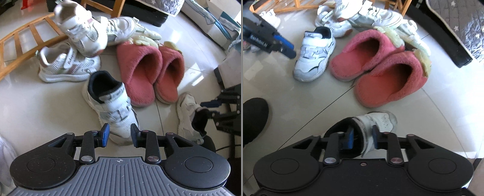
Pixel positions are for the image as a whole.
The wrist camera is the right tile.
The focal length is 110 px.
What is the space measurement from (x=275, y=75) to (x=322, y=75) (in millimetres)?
149

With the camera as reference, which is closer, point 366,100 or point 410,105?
point 366,100

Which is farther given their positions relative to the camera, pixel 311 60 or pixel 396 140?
pixel 311 60

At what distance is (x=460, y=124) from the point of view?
263 millimetres

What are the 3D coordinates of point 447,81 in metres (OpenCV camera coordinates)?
(0.292, -0.072, 0.312)

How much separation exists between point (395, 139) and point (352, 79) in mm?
184

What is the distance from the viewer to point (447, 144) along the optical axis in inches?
9.24

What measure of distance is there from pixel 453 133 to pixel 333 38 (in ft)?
1.409

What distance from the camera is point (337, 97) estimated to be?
0.237m

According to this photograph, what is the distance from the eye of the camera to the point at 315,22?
11.60 inches

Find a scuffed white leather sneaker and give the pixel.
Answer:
(378, 120)

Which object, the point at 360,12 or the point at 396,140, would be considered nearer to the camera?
the point at 396,140

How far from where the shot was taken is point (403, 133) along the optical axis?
23.1 centimetres

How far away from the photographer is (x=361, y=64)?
0.795 feet

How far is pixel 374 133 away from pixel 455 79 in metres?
0.421

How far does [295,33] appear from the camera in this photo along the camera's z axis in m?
0.290

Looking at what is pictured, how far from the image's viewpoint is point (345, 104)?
233mm

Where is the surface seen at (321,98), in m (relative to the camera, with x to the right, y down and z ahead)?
(-0.094, -0.007, 0.231)
